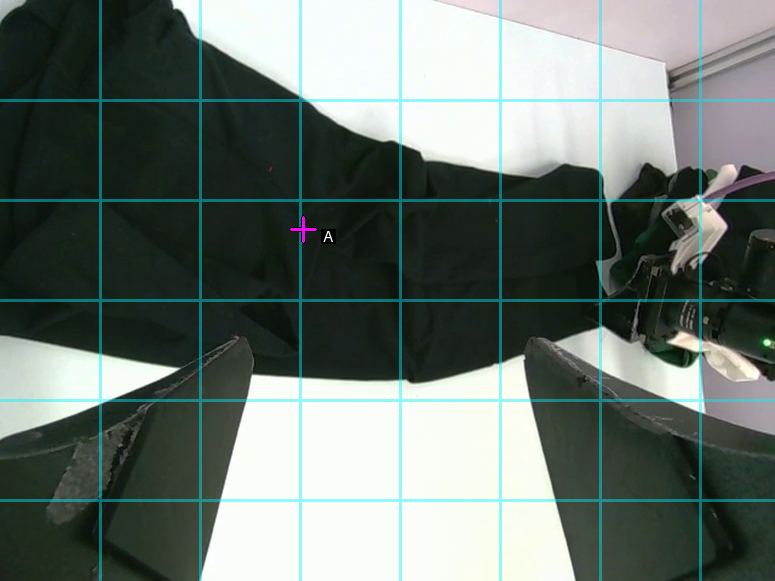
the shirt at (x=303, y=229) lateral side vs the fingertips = left
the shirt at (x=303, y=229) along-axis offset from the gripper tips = 8.1 inches
